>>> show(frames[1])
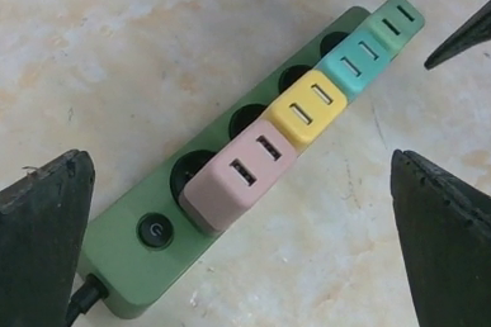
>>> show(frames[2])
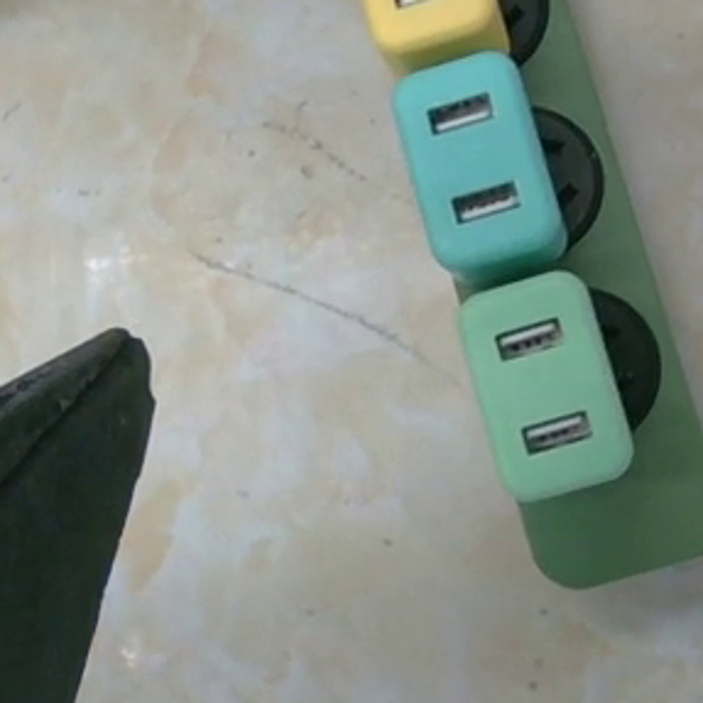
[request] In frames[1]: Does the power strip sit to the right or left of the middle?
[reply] left
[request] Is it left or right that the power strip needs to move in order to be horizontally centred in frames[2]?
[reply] left
